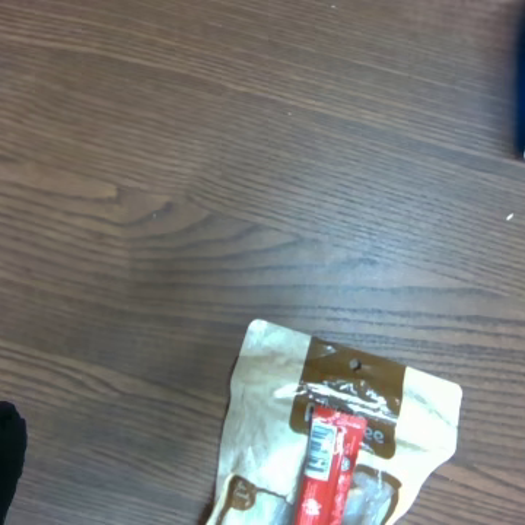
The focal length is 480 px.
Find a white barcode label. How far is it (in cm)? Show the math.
Location: (321, 442)
Endpoints: (315, 479), (325, 423)
Size in the image = sqrt((325 - 315)**2 + (479 - 423)**2) = 57 px
Actual size ~ 3.5 cm
Depth = focal length * actual size / size in the image = 480 * 3.5 / 57 = 29.5 cm
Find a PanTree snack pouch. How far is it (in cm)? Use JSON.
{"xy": [302, 374], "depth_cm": 32.7}
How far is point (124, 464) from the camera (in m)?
0.32
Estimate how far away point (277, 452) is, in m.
0.30
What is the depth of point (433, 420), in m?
0.32
